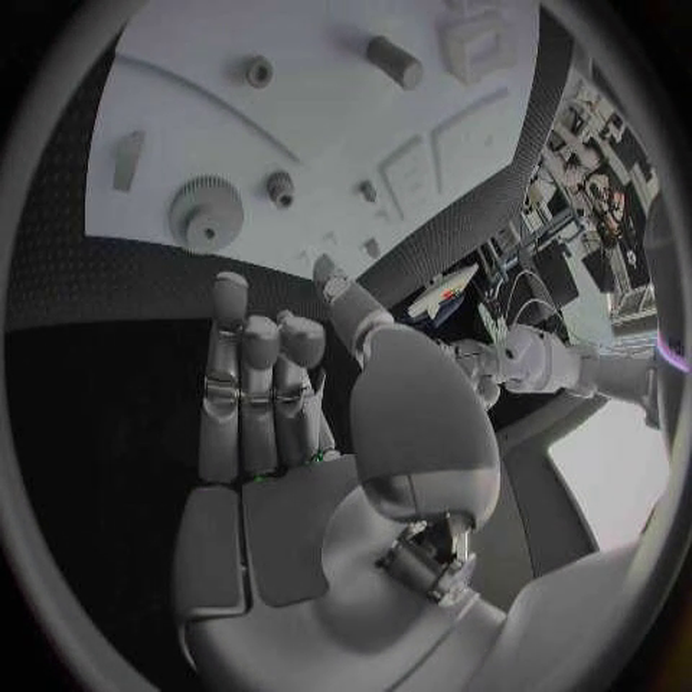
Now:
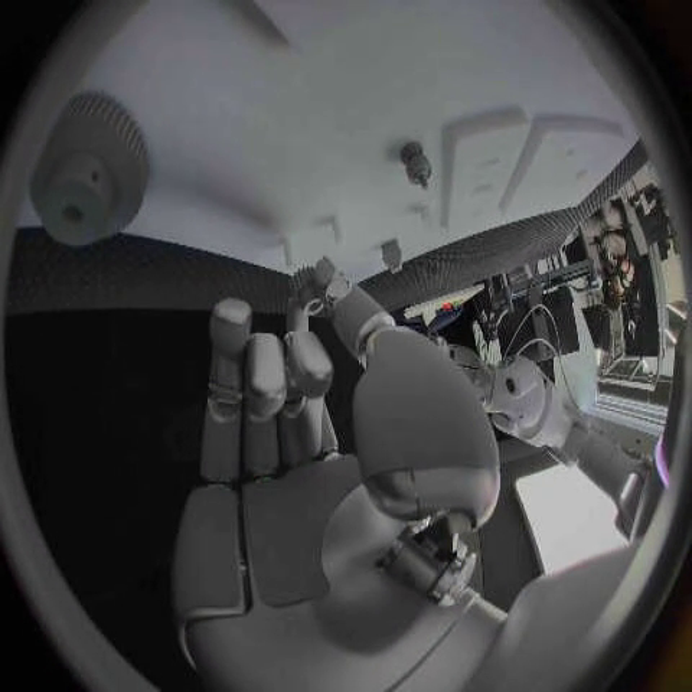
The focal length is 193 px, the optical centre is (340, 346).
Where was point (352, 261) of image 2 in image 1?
[350, 257]
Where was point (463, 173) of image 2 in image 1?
[401, 182]
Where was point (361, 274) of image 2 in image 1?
[358, 269]
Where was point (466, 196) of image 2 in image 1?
[410, 193]
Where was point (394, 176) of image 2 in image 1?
[362, 198]
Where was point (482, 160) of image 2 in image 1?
[409, 171]
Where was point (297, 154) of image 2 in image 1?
[312, 201]
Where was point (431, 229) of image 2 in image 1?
[398, 222]
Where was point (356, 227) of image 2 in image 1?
[348, 233]
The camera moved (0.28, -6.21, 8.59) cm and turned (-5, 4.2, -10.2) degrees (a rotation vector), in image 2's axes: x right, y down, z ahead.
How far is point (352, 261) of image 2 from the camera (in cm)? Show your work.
In image 1: (350, 257)
Lens distortion: too large to triangulate
Depth ≈ 21.3 cm
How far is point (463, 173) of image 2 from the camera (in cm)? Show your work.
In image 1: (401, 182)
Lens distortion: too large to triangulate
Depth ≈ 9.3 cm
